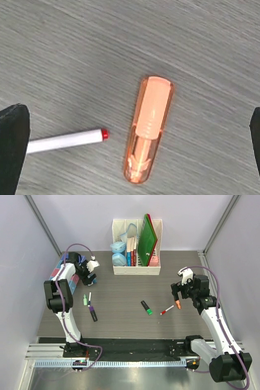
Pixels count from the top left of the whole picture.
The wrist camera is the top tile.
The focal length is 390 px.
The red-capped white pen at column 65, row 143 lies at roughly 307 mm from the camera.
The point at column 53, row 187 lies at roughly 313 mm from the camera.
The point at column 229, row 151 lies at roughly 327 mm from the camera.
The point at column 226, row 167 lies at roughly 326 mm from the camera.
